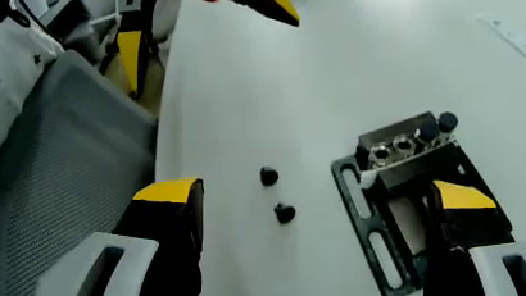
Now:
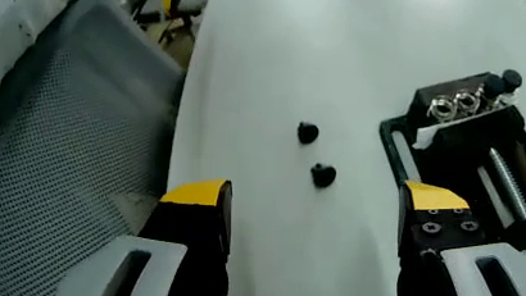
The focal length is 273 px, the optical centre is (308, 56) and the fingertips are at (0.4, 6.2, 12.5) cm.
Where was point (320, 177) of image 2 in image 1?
[281, 215]
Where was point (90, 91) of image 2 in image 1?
[77, 149]
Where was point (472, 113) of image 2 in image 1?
[410, 155]
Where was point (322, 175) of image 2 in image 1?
[283, 213]
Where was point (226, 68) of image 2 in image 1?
[193, 116]
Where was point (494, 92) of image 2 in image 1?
[429, 137]
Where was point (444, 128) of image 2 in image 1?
[384, 170]
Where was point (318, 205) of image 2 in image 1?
[282, 239]
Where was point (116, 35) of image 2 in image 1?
[91, 91]
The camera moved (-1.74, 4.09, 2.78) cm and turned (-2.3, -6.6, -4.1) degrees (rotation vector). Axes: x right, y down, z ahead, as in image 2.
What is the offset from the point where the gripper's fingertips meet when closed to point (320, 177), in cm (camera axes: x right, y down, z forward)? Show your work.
Match in image 1: (281, 215)
Lens distortion: too large to triangulate
Depth ≈ 19.0 cm
Right of the camera ≈ 0.8 cm
Down from the camera ≈ 9.1 cm
From the fingertips = (right, down, depth) − fingertips = (0.8, 9.1, 19.0) − (0.4, 6.2, 12.5) = (0.4, 2.9, 6.5) cm
Would the fingertips close on that exact spot? no
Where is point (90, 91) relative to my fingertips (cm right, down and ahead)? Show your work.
Match in image 1: (77, 149)
Lens distortion: too large to triangulate
Depth ≈ 20.5 cm
Right of the camera ≈ -21.7 cm
Down from the camera ≈ 3.5 cm
From the fingertips = (right, down, depth) − fingertips = (-21.7, 3.5, 20.5) − (0.4, 6.2, 12.5) = (-22.1, -2.7, 8.0) cm
Would the fingertips close on that exact spot? no
